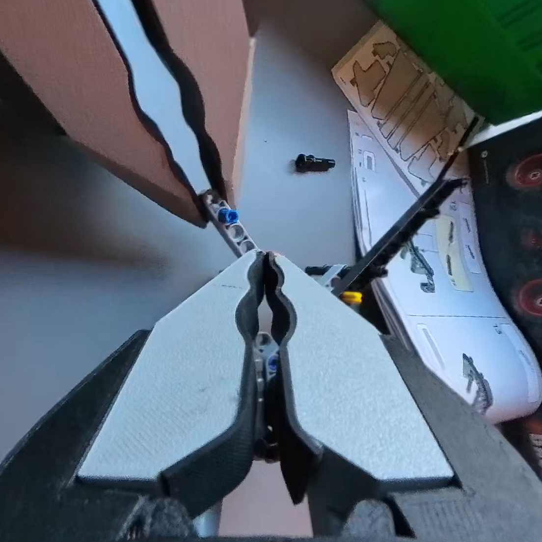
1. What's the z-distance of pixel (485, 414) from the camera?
Its depth is about 22 centimetres.
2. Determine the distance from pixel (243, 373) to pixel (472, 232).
Just about 27 centimetres.
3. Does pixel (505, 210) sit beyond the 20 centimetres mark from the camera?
yes
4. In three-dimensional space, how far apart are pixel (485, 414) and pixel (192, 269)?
It comes to 18 centimetres.
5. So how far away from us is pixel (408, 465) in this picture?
Roughly 6 centimetres.
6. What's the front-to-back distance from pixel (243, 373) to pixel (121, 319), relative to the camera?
Pixel (121, 319) sits 7 centimetres further back.
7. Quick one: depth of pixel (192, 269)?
Close to 18 centimetres.
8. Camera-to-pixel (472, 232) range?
I'd say 30 centimetres.
